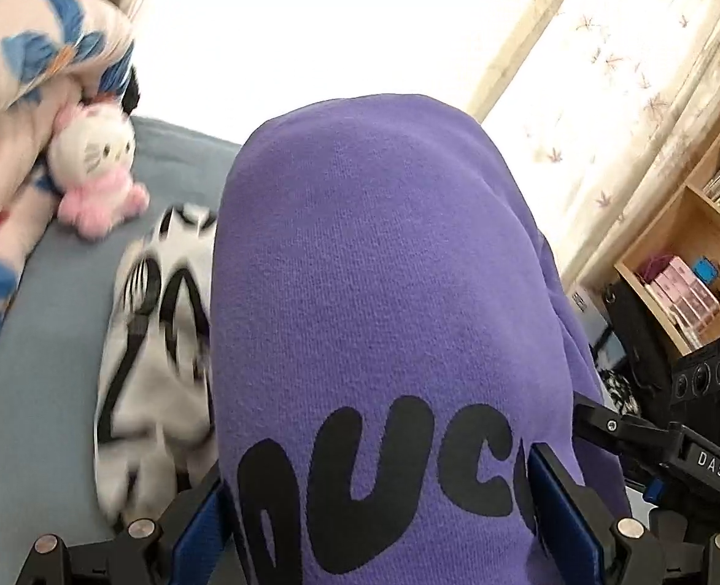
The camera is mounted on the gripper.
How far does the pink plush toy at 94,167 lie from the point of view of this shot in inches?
17.5 inches

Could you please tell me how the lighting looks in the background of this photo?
Very bright, with overexposed areas.

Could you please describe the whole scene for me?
A gripper with blue and black jaws is at a piece of purple fabric with large black lettering, which fills the middle of the view. To the left are a black-and-white folded cloth and a pink and white plush toy on a grey-blue surface. Light patterned curtains and a wooden shelf holding various items can be seen on the right.

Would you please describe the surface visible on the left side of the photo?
It is a plain, grey-blue surface that looks like a bed cover.

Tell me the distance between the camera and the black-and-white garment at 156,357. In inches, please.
10.7 inches

